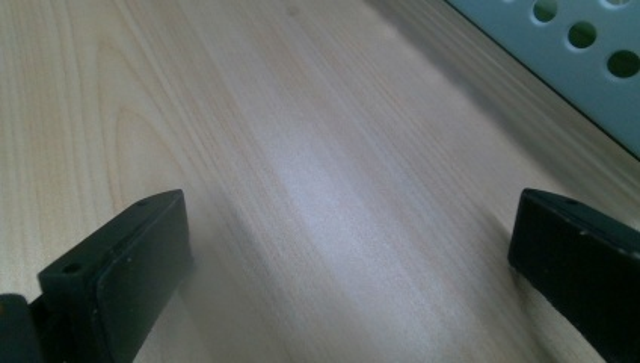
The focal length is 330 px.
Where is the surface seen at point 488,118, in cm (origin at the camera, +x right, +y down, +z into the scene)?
(6.1, -2.2, 11.7)

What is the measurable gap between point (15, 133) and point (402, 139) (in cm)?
13.9

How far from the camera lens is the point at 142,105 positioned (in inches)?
4.84

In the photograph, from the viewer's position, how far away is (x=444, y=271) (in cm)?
9.4

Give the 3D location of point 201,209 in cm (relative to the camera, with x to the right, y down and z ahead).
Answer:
(-3.7, 0.9, 10.4)

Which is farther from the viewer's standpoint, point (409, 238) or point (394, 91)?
point (394, 91)

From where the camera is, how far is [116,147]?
0.115 m

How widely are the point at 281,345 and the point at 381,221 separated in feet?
0.148

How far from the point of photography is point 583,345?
0.280ft

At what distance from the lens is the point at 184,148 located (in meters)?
0.114

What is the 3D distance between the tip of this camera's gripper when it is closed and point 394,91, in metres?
0.046

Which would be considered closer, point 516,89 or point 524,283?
point 524,283

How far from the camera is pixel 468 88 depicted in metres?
0.124

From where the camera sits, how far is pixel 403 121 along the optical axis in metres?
0.118

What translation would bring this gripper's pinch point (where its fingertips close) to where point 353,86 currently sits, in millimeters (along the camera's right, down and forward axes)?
(4, -42, 13)

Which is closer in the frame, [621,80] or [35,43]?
[621,80]

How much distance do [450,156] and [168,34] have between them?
0.125 m

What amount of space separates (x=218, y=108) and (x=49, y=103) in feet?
0.214

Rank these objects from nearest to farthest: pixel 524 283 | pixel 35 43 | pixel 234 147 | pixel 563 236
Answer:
pixel 563 236 < pixel 524 283 < pixel 234 147 < pixel 35 43

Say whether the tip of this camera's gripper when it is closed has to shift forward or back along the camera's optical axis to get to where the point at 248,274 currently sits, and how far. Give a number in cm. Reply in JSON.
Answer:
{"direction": "back", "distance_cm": 1.8}

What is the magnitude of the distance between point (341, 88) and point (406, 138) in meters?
0.032

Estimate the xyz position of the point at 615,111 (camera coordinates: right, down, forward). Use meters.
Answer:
(0.096, -0.023, 0.106)

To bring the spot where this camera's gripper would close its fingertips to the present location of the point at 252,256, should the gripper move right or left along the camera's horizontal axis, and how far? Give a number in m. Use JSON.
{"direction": "left", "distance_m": 0.029}

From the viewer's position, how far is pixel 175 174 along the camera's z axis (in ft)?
0.360

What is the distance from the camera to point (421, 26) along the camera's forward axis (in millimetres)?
139

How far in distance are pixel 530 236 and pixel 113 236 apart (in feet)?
0.287

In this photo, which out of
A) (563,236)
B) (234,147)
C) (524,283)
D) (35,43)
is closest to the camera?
(563,236)
